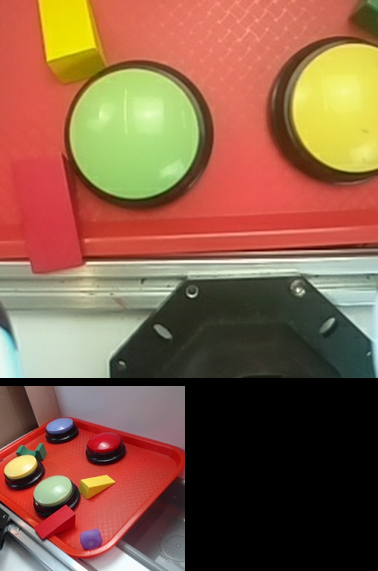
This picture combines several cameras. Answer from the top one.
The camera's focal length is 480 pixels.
the red wedge-shaped block @ (48,215) real width: 0.031 m
the red wedge-shaped block @ (48,215) length estimate: 0.063 m
depth of the red wedge-shaped block @ (48,215): 0.266 m
